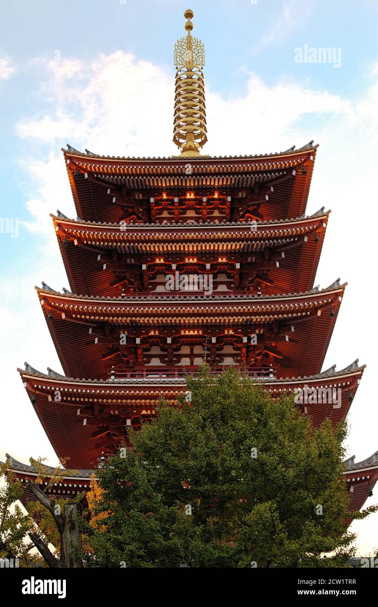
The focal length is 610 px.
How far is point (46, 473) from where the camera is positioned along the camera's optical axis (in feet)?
68.5

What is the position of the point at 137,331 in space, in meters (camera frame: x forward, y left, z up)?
(25.70, 2.17, -1.16)

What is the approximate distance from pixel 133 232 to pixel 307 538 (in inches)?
635

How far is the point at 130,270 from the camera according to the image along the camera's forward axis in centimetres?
2820

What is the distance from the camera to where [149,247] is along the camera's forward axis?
89.9 feet

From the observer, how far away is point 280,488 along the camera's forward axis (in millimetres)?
15406

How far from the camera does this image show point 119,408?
23.8 m

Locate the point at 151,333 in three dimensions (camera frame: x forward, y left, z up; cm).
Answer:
(2580, 157, -126)

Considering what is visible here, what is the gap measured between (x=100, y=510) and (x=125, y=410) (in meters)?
7.09

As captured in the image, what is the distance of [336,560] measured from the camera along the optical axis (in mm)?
15031

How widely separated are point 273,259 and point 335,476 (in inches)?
559

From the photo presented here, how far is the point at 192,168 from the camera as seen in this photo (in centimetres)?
2920

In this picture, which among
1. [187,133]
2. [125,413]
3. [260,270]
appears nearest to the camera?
[125,413]

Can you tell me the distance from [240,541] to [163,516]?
1984 mm

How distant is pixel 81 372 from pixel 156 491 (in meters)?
12.7

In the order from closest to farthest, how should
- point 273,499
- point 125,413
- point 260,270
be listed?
point 273,499 → point 125,413 → point 260,270

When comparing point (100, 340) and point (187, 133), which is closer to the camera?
point (100, 340)

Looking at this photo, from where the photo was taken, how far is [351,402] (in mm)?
24125

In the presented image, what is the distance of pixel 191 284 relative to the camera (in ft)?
91.8

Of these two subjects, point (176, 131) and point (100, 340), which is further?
point (176, 131)

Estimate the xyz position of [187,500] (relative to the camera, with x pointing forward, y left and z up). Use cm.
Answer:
(1633, 5, -524)

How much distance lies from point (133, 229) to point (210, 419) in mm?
12008

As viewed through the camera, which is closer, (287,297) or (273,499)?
(273,499)
